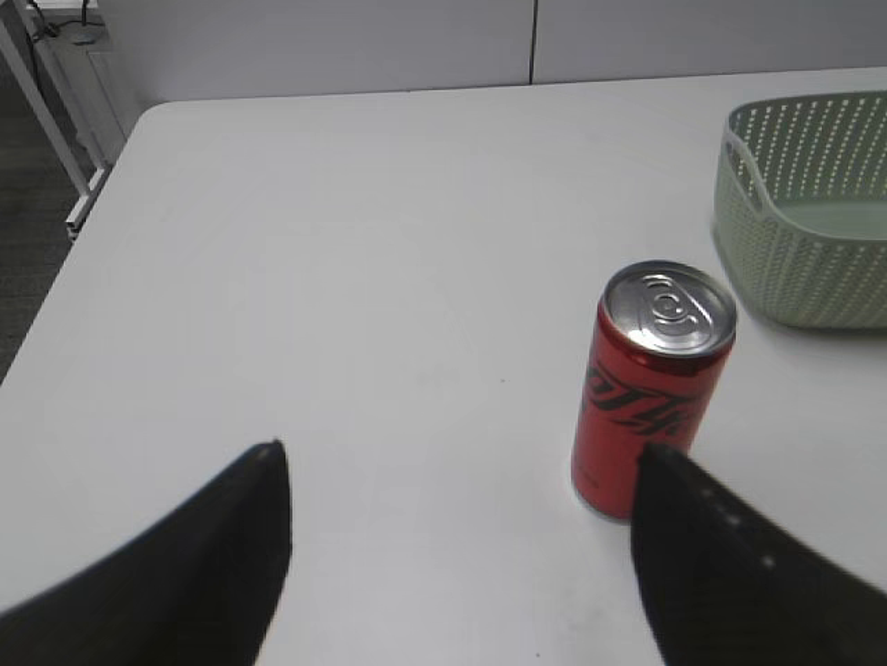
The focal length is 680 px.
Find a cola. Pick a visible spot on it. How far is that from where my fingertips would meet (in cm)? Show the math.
Where the fingertips would meet: pixel (460, 498), depth ≈ 12.0 cm
Cola: pixel (647, 391), depth ≈ 27.8 cm
Forward = object depth - fingertip depth = 27.8 - 12.0 = 15.8 cm
Right of the fingertips ≈ 7.9 cm
Down from the fingertips ≈ -0.1 cm
Total distance = sqrt(forward^2 + right^2 + down^2) = sqrt(15.8^2 + 7.9^2 + (-0.1)^2) = 17.7 cm
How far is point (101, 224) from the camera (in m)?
0.525
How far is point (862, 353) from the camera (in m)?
0.448
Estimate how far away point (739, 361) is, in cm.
44.5
